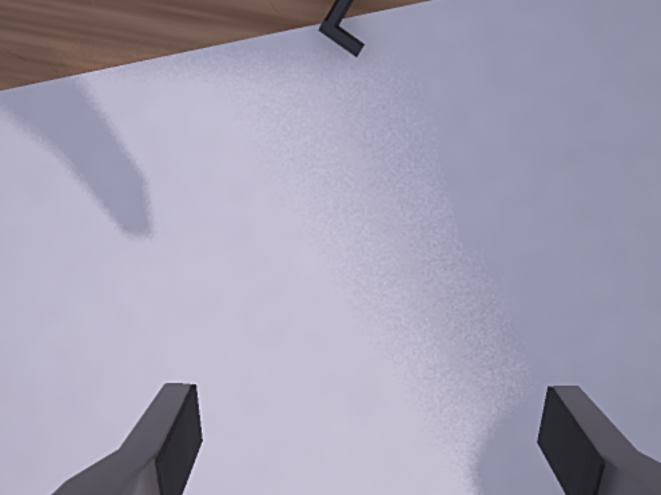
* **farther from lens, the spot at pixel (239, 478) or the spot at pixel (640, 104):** the spot at pixel (239, 478)
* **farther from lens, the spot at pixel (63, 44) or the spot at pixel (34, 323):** the spot at pixel (34, 323)
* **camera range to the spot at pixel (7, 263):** 0.161 meters
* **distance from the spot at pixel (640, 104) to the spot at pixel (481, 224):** 0.057 meters
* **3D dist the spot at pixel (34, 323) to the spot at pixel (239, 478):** 0.102 meters
